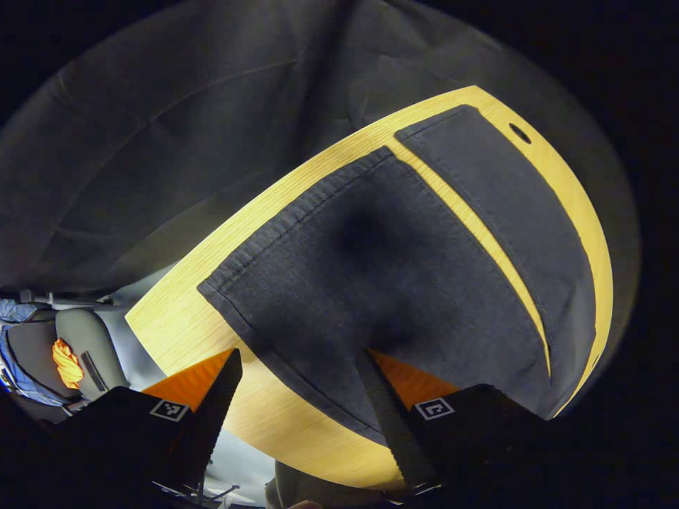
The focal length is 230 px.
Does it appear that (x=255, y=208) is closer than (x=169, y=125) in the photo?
Yes

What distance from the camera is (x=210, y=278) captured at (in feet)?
0.521

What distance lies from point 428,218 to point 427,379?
0.146 metres

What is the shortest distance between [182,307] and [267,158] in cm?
67.2

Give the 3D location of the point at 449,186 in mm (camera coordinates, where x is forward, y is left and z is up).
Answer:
(202, -115, 78)

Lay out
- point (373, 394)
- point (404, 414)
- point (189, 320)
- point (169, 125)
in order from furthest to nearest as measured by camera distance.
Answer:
point (169, 125) → point (189, 320) → point (373, 394) → point (404, 414)

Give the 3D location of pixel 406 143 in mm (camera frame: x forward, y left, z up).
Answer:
(203, -74, 129)

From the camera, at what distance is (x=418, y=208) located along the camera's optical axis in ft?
0.622

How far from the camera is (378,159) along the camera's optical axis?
0.633 ft

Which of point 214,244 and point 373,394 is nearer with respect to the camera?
point 373,394

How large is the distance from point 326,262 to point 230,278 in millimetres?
76

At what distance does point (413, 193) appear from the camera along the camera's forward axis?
19.2cm

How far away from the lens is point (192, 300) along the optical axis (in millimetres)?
156

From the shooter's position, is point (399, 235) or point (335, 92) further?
point (335, 92)

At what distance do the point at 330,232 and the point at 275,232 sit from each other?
0.043 m

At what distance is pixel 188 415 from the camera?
0.177 ft

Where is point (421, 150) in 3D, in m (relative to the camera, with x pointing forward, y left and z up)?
(0.204, -0.090, 0.122)

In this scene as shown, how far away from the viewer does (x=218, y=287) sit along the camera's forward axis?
15.8cm

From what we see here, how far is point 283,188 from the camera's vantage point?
17.9 cm

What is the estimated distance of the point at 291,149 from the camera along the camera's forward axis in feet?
2.305

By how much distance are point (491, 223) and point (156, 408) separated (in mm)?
303

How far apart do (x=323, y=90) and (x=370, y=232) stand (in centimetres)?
63.1

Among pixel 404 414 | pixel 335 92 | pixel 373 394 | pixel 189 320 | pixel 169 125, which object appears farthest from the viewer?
pixel 335 92
